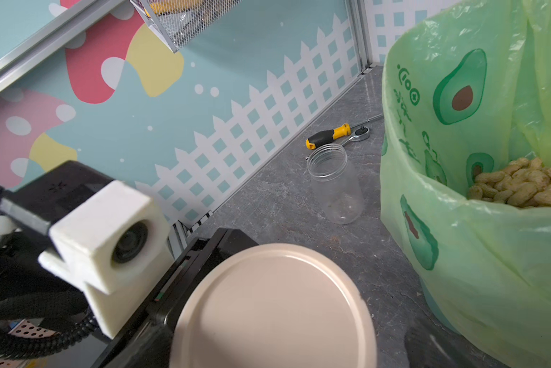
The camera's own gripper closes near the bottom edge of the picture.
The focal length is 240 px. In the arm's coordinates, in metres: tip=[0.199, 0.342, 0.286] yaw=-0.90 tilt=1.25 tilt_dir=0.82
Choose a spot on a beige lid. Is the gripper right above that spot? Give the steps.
Beige lid: pixel (272, 364)
Where the gripper would land: (285, 346)
Gap right in the picture ≈ -0.004 m
Gap up in the picture ≈ -0.005 m
Picture right, in the arm's axes = (cos(yaw), sin(yaw)) = (cos(-0.90), sin(-0.90)) = (0.622, -0.783)
Picture up, in the arm's axes = (-sin(yaw), cos(yaw)) = (0.783, 0.622)
Move = gap right * picture right + gap up * picture up = -0.004 * (0.622, -0.783) + (-0.005) * (0.783, 0.622) = (-0.006, 0.000) m
New position = tip + move = (0.199, 0.342) + (-0.006, 0.000) = (0.193, 0.342) m
Length of the move = sqrt((-0.006)^2 + 0.000^2) = 0.006 m
Lined up (within 0.02 m)? 0.006 < 0.02, so yes
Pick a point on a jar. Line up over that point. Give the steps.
Jar: pixel (336, 190)
Where the gripper would land: (285, 346)
Gap right in the picture ≈ 0.013 m
Gap up in the picture ≈ 0.248 m
Picture right, in the arm's axes = (cos(yaw), sin(yaw)) = (cos(-0.90), sin(-0.90)) = (0.622, -0.783)
Picture up, in the arm's axes = (-sin(yaw), cos(yaw)) = (0.783, 0.622)
Move = gap right * picture right + gap up * picture up = 0.013 * (0.622, -0.783) + 0.248 * (0.783, 0.622) = (0.202, 0.144) m
New position = tip + move = (0.199, 0.342) + (0.202, 0.144) = (0.401, 0.486) m
Length of the move = sqrt(0.202^2 + 0.144^2) = 0.248 m
Lined up before the move (within 0.02 m)? 0.248 >= 0.02, so no
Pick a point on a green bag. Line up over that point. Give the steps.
Green bag: pixel (506, 78)
Where the gripper would land: (285, 346)
Gap right in the picture ≈ 0.193 m
Gap up in the picture ≈ 0.204 m
Picture right, in the arm's axes = (cos(yaw), sin(yaw)) = (cos(-0.90), sin(-0.90)) = (0.622, -0.783)
Picture up, in the arm's axes = (-sin(yaw), cos(yaw)) = (0.783, 0.622)
Move = gap right * picture right + gap up * picture up = 0.193 * (0.622, -0.783) + 0.204 * (0.783, 0.622) = (0.280, -0.024) m
New position = tip + move = (0.199, 0.342) + (0.280, -0.024) = (0.479, 0.318) m
Length of the move = sqrt(0.280^2 + (-0.024)^2) = 0.281 m
Lined up before the move (within 0.02 m)? 0.281 >= 0.02, so no
